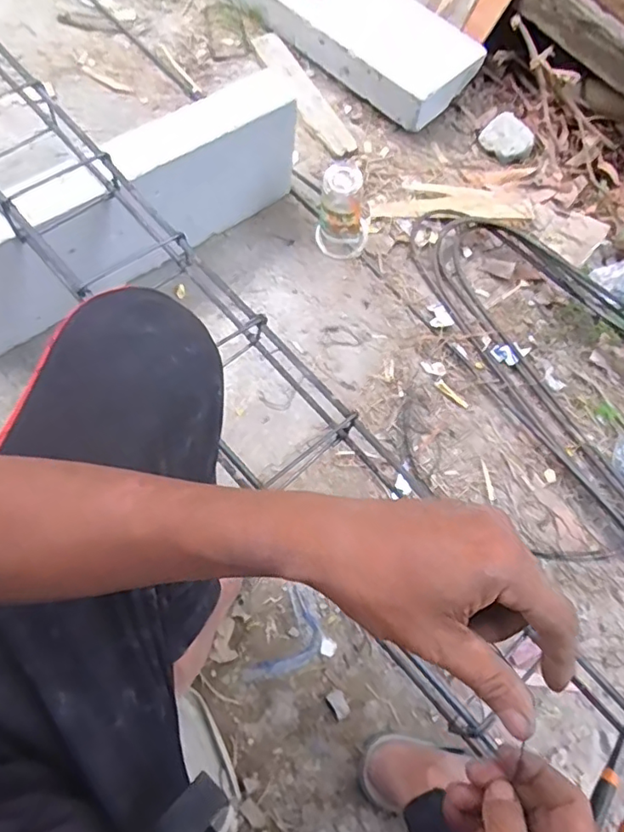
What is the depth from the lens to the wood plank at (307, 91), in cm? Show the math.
Edges: (257, 36), (346, 156)
Physical span parallel to the image plane: about 29.4 cm
Apparent span = sqrt((346 - 257)^2 + (156 - 36)^2) = 149 px
Focal length: about 550 px
Depth = focal length * physical span / apparent span = 550 * 29.4 / 149 = 108.5 cm
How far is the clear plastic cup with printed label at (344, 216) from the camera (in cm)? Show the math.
Edges: (342, 161), (342, 259)
Physical span parallel to the image plane: about 15.9 cm
Apparent span = 259 - 161 = 98 px
Depth = focal length * physical span / apparent span = 550 * 15.9 / 98 = 89.2 cm
